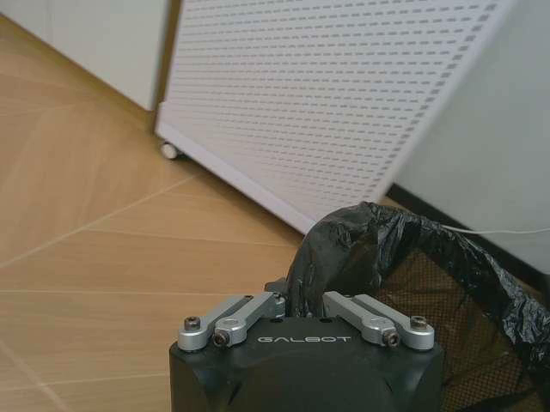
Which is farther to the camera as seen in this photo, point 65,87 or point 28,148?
point 65,87

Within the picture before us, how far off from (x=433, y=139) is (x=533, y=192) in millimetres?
318

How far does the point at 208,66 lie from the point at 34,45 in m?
0.730

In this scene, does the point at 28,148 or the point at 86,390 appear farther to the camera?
the point at 28,148

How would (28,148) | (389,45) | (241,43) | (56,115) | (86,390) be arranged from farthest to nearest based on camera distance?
1. (56,115)
2. (28,148)
3. (241,43)
4. (389,45)
5. (86,390)

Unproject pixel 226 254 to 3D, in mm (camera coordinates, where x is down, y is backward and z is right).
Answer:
(94, -722, -104)

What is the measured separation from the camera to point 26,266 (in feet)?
1.795

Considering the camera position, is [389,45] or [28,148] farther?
[28,148]

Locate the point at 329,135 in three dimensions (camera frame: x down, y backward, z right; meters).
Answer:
(-0.145, -0.648, 0.104)

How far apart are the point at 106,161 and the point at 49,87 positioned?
0.365 metres

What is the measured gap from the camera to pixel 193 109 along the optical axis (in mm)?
784

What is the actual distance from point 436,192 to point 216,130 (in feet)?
2.481

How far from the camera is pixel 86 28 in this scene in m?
0.883

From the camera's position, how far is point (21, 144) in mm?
755

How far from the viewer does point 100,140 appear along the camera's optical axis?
2.833ft

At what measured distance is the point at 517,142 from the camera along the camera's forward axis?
94.8cm

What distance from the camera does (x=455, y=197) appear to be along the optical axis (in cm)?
108.6

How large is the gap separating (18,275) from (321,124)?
57.5cm

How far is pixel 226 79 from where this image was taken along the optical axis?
71.0 centimetres

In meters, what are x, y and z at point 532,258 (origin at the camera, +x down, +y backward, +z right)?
(0.151, -1.044, 0.803)

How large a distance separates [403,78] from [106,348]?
62.7cm

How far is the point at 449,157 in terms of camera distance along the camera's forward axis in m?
1.049

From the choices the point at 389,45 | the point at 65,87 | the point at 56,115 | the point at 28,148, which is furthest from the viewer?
the point at 65,87
